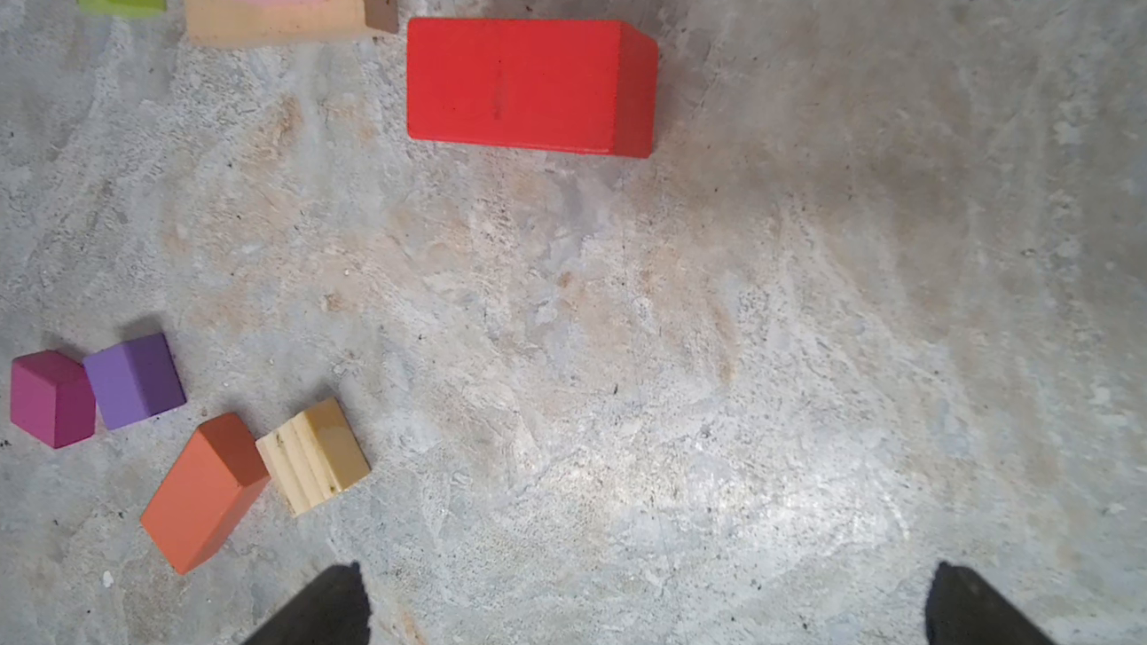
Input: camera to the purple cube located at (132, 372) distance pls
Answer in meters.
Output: 0.236 meters
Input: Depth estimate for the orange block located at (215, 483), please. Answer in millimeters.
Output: 229 millimeters
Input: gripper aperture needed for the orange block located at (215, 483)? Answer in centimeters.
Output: 3.3 centimeters
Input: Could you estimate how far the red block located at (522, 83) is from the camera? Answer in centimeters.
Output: 14.9 centimeters
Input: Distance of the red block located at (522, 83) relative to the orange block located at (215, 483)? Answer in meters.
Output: 0.197 meters
